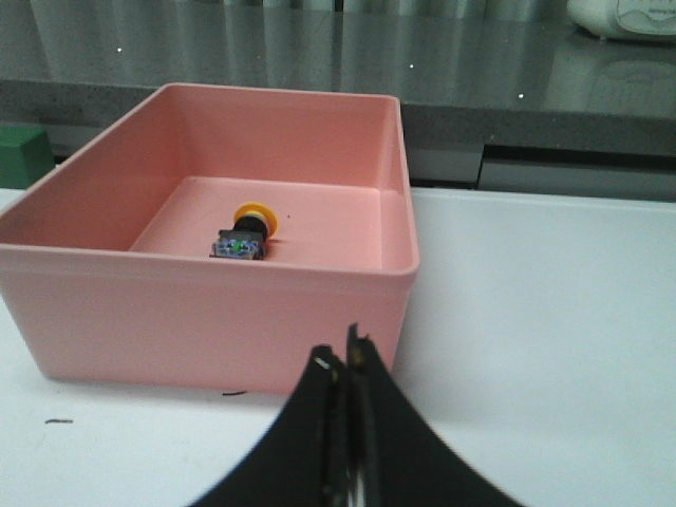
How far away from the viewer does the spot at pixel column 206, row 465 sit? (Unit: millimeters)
Close to 280 mm.

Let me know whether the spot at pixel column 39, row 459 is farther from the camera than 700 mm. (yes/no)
No.

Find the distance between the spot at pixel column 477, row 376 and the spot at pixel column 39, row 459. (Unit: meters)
They're about 0.261 m apart.

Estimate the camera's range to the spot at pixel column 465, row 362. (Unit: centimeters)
35.4 cm from the camera.

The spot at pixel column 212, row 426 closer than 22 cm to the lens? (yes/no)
No.

